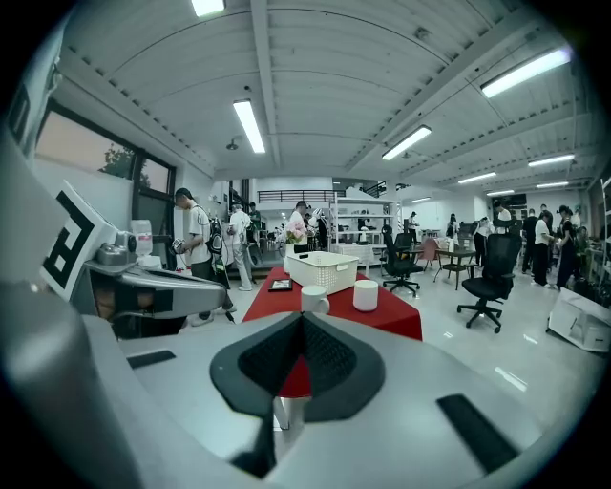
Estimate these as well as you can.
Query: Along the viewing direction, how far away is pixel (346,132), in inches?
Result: Somewhere near 86.6 in.
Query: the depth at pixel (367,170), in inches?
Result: 146.6 in.
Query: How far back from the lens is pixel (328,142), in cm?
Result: 257.5 cm from the camera.
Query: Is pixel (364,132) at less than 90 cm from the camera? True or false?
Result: False.
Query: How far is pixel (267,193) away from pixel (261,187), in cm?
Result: Close to 33.9 cm.
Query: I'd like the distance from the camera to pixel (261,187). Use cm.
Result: That's 492.0 cm.
